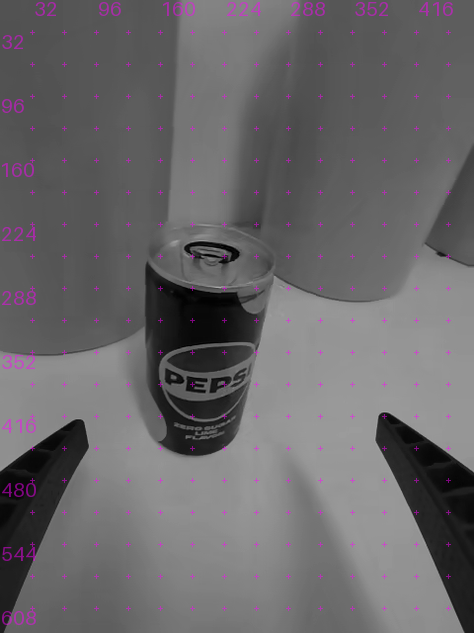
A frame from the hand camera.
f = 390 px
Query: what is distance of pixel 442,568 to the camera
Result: Roughly 96mm
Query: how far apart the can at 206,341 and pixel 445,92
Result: Roughly 221mm
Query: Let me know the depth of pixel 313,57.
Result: Roughly 254mm
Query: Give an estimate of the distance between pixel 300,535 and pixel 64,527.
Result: Roughly 100mm
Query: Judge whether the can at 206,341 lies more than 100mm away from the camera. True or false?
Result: True
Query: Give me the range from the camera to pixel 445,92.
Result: Roughly 236mm
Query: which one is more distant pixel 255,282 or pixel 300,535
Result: Pixel 300,535
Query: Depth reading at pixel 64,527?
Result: Roughly 160mm
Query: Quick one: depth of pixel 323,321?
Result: Roughly 313mm
